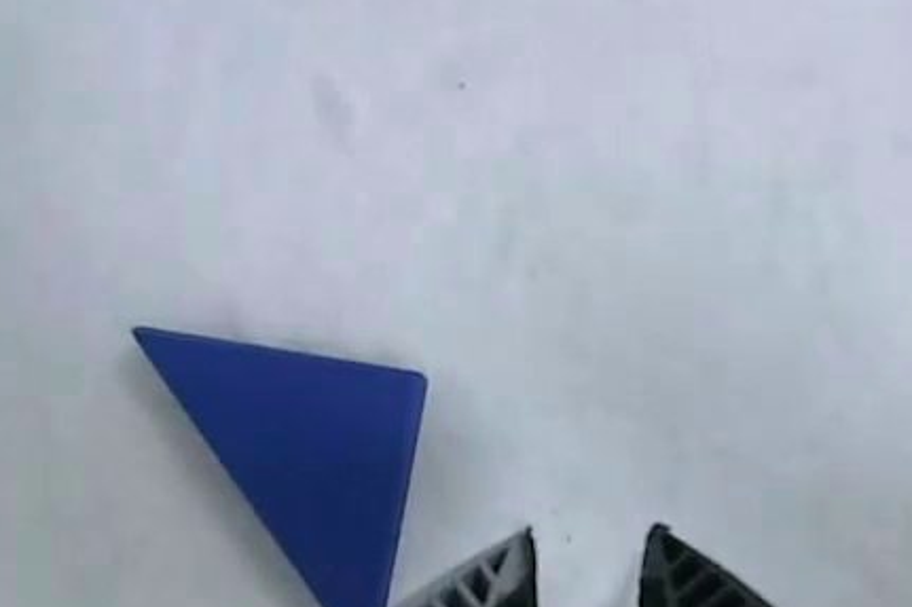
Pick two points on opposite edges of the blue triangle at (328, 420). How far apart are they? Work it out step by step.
Real span: about 3.0 cm
Endpoints: (237, 485), (400, 370)
Span in the image = sqrt((400 - 237)^2 + (485 - 370)^2) = 199 px
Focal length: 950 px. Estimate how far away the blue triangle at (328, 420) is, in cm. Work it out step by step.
Depth = focal length * real span / span in the image = 950 * 3.0 / 199 = 14.3 cm
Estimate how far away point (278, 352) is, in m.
0.15
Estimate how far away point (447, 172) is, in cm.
15.9
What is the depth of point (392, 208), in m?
0.16
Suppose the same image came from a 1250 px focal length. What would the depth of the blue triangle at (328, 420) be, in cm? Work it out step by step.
Depth = focal length * real span / span in the image = 1250 * 3.0 / 199 = 18.8 cm
